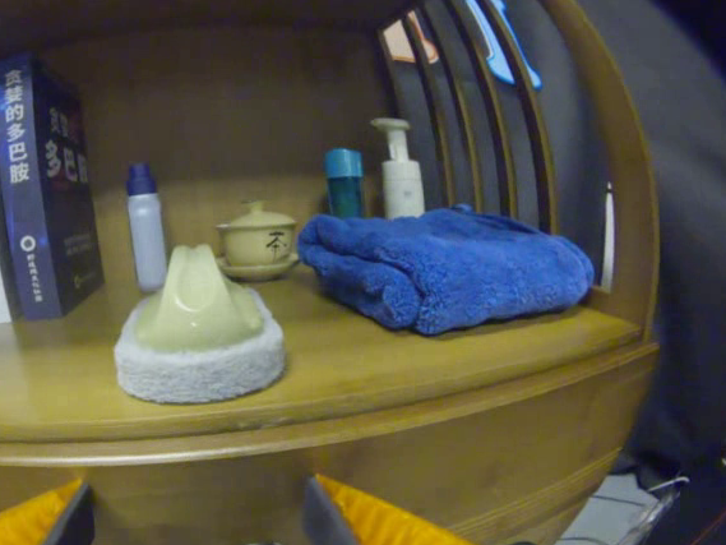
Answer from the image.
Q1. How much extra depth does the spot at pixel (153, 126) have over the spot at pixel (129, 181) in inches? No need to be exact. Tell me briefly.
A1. Approximately 3 inches.

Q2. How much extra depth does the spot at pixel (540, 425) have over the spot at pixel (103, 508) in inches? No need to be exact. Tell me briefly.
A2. Approximately 3 inches.

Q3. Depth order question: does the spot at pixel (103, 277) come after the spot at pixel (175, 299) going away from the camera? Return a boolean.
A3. true

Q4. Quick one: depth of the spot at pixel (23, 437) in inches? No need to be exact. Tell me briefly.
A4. Roughly 4 inches from the viewpoint.

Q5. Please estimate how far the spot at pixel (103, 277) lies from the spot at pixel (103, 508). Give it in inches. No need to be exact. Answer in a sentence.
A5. It comes to 16 inches.

